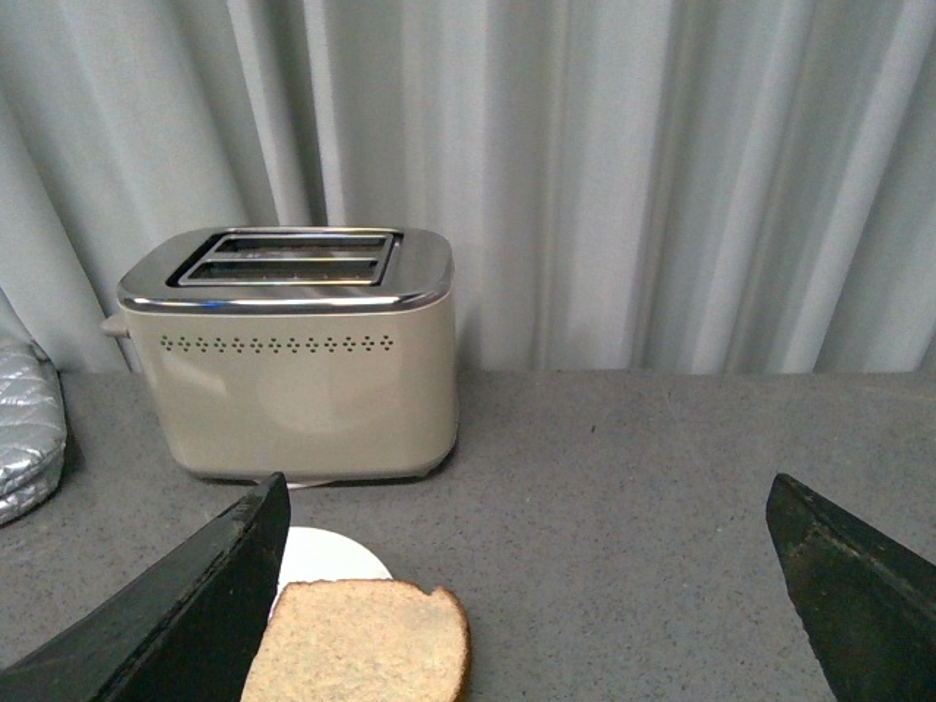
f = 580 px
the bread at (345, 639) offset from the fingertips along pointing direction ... 14.7 cm
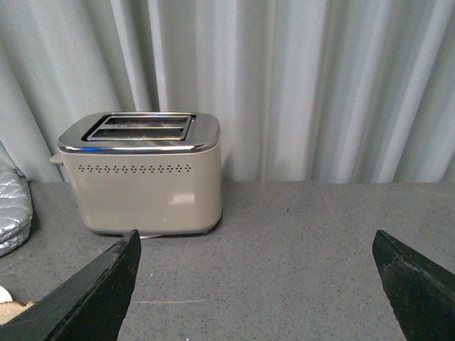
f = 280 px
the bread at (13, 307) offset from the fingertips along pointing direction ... 16.3 cm
